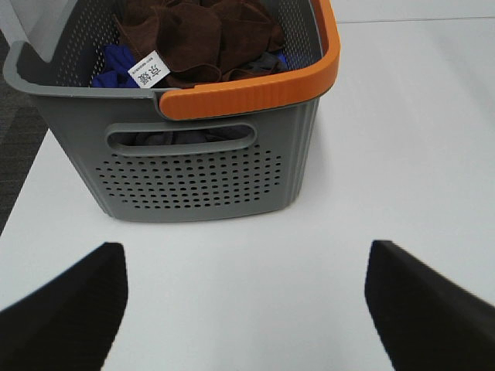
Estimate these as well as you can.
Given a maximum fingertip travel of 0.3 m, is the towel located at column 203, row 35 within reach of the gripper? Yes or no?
No.

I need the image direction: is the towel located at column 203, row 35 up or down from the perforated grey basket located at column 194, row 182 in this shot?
Up.

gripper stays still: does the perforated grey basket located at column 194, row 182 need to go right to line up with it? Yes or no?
Yes.

